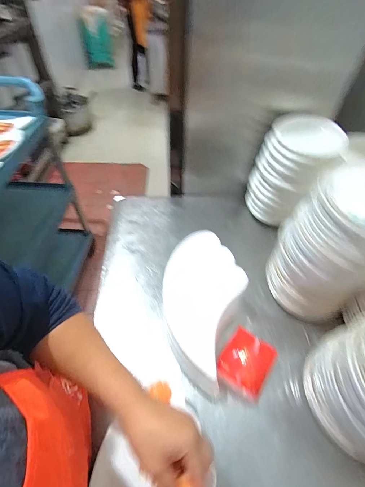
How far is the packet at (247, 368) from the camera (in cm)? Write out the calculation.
Opposite edges: (264, 340), (233, 390)
True size ≈ 11.8 cm
Size in the image = √((264 − 233)² + (390 − 340)²) = 59 px
Focal length ≈ 240 px
Distance = focal length × true size / size in the image = 240 × 11.8 / 59 = 48.0 cm
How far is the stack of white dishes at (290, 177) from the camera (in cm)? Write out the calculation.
Opposite edges: (330, 119), (248, 209)
True size ≈ 35.9 cm
Size in the image = √((330 − 248)² + (209 − 119)²) = 122 px
Distance = focal length × true size / size in the image = 240 × 35.9 / 122 = 70.6 cm
